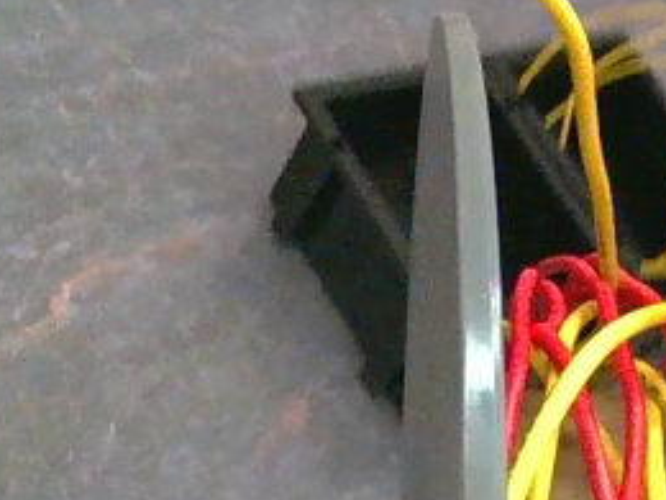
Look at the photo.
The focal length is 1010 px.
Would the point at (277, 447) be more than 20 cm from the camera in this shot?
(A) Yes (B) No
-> (A)
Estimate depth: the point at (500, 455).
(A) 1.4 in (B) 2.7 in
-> (B)
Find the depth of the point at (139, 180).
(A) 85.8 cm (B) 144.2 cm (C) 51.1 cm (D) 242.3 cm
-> (C)
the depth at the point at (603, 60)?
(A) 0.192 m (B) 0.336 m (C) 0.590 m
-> (C)
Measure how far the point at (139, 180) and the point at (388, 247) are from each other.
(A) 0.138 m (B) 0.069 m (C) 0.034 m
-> (A)
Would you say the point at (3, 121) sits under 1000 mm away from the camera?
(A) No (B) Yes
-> (B)
